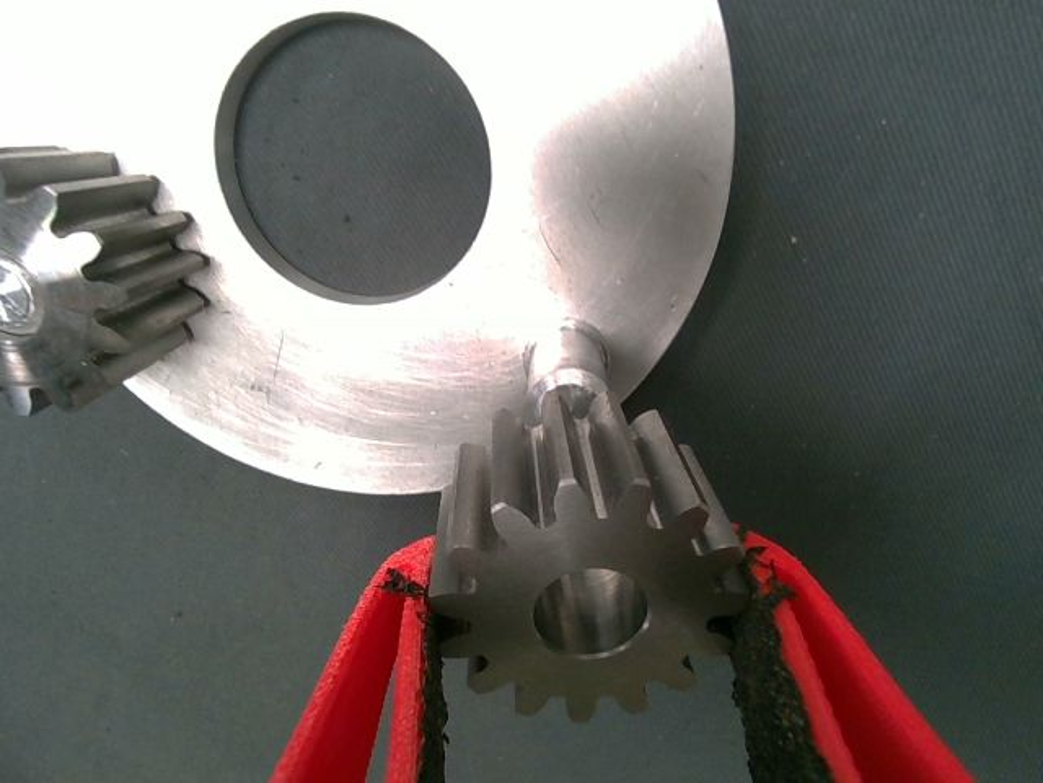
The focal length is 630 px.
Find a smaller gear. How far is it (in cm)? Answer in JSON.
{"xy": [95, 297], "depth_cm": 9.6}
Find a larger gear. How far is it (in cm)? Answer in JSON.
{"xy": [589, 553], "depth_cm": 7.6}
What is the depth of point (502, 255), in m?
0.119
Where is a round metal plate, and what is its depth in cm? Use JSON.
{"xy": [349, 392], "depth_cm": 13.0}
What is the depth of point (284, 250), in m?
0.126
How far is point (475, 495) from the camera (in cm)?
8.4
